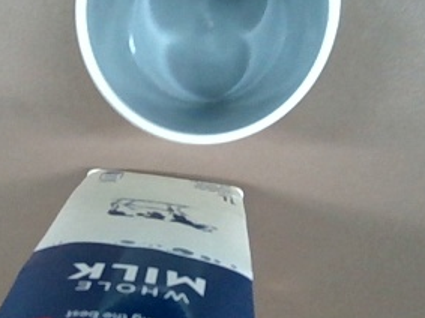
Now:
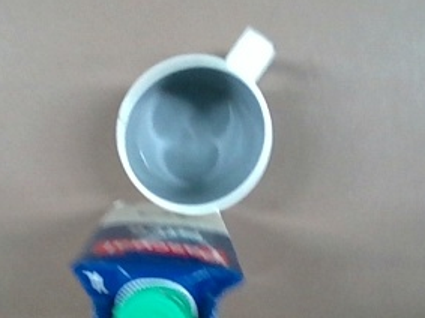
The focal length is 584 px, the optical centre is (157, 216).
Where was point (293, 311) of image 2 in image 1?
[352, 280]
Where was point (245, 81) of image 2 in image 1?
out of view
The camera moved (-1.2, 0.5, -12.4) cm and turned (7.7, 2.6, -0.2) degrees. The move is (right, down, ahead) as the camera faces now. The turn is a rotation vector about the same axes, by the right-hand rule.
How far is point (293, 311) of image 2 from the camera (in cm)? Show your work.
Same point in image 1: (352, 280)
Lens distortion: small
Corrected for the turn = (352, 280) rotated by (-7.7, -2.6, 0.2) degrees = (327, 360)
Disparity in y = 360 − 311 = 49 px
Pixels from centre = 360 − 216 = 144 px
Depth = (focal length × move down − pixels from centre × move ahead) ÷ disparity = (584 × 0.5 − 144 × (-12.4)) ÷ 49 = (292 − (-1785.6)) ÷ 49 = 2077.6 ÷ 49 = 42.4 cm
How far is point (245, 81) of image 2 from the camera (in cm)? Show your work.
Same point in image 1: out of view, so can't triangulate
Depth by eye ≈ 30.4 cm
